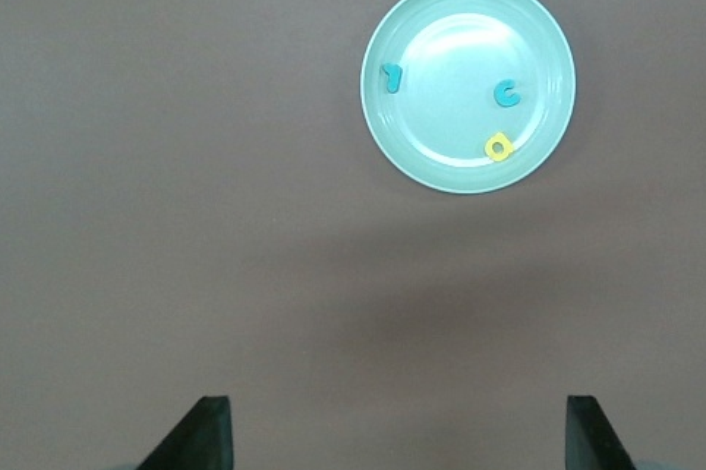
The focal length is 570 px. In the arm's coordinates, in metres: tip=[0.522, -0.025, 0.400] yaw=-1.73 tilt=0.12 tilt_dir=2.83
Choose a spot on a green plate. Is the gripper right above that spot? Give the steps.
Green plate: at (447, 136)
Where the gripper would land: (433, 176)
Gap right in the picture ≈ 0.014 m
Gap up in the picture ≈ 0.037 m
Picture right, in the arm's axes = (cos(yaw), sin(yaw)) = (cos(-1.73), sin(-1.73)) = (-0.159, -0.987)
Picture up, in the arm's axes = (-sin(yaw), cos(yaw)) = (0.987, -0.159)
Move = gap right · picture right + gap up · picture up = 0.014 · (-0.159, -0.987) + 0.037 · (0.987, -0.159) = (0.034, -0.020) m
Goal = tip + move = (0.522, -0.025) + (0.034, -0.020) = (0.556, -0.045) m
Length of the move = √(0.034² + (-0.020)²) = 0.039 m
Lined up (within 0.02 m)? 0.039 ≥ 0.02, so no
